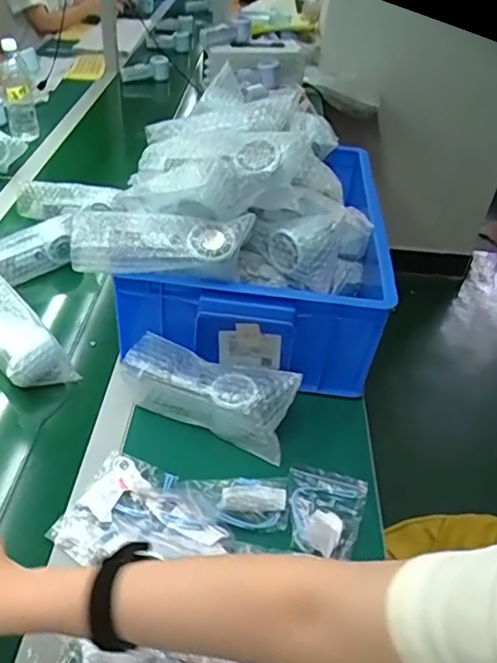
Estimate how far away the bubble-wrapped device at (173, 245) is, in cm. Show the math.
Edge pixels: (69, 243), (242, 246)
Physical span ≈ 20.1 cm
Span in pixels = sqrt((242 - 69)^2 + (246 - 243)^2) = 173 px
Focal length ≈ 570 px
Depth = focal length * physical span / span in pixels = 570 * 20.1 / 173 = 66.2 cm
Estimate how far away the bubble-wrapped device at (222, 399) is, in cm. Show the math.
Edge pixels: (120, 365), (287, 412)
Physical span ≈ 21.6 cm
Span in pixels = sqrt((287 - 120)^2 + (412 - 365)^2) = 173 px
Depth = focal length * physical span / span in pixels = 570 * 21.6 / 173 = 71.2 cm
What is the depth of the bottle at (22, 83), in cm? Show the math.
Edge pixels: (10, 38), (26, 141)
Physical span ≈ 24.3 cm
Span in pixels = sqrt((26 - 10)^2 + (141 - 38)^2) = 104 px
Depth = focal length * physical span / span in pixels = 570 * 24.3 / 104 = 133.2 cm
